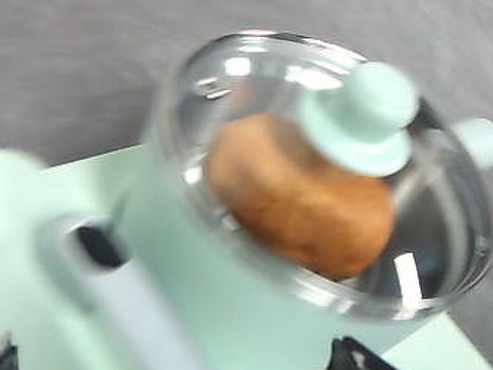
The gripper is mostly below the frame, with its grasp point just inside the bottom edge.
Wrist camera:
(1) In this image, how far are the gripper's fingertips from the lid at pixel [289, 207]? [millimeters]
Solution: Measured at the fingertips, my distance to the lid at pixel [289, 207] is 177 mm.
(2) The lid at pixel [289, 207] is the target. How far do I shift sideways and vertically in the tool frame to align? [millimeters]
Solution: In the gripper's own frame, pointing the fingers straight at the lid at pixel [289, 207] calls for a shift of 48 mm right and 34 mm down.
